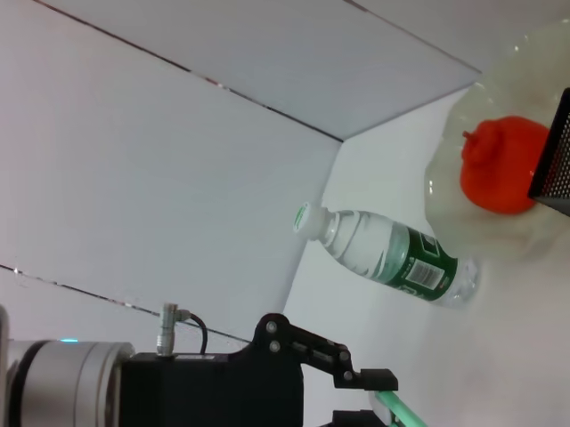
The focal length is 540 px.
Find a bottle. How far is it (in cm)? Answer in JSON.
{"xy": [385, 251], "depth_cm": 47.7}
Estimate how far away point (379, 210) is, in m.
0.751
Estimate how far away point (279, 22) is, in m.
0.667
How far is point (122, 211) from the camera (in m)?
0.884
